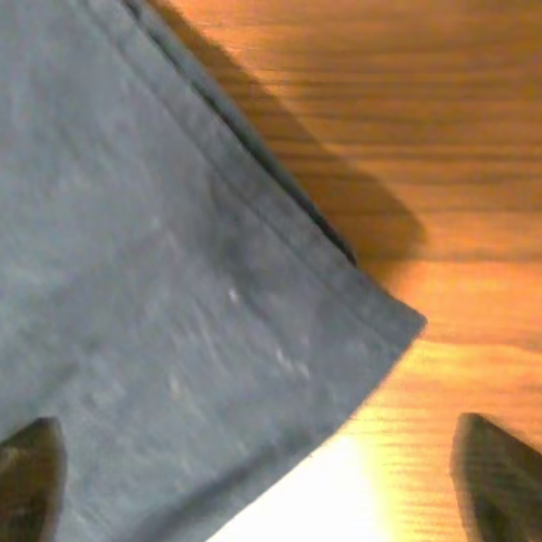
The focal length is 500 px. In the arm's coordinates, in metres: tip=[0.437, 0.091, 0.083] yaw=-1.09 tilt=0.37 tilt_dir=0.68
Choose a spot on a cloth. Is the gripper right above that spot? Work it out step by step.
Cloth: at (56, 252)
Where the gripper would land: (274, 356)
Offset right in the image ≈ -0.081 m
Offset up in the image ≈ 0.037 m
Image right, in the arm's axes = (cos(yaw), sin(yaw)) = (cos(-1.09), sin(-1.09)) = (0.462, -0.887)
Image up, in the arm's axes = (-sin(yaw), cos(yaw)) = (0.887, 0.462)
Move = offset right × image right + offset up × image up = -0.081 × (0.462, -0.887) + 0.037 × (0.887, 0.462) = (-0.005, 0.089) m
New position = tip + move = (0.437, 0.091) + (-0.005, 0.089) = (0.432, 0.180) m
Distance to move = √((-0.005)² + 0.089²) = 0.089 m
Lined up (within 0.02 m)? 0.089 ≥ 0.02, so no
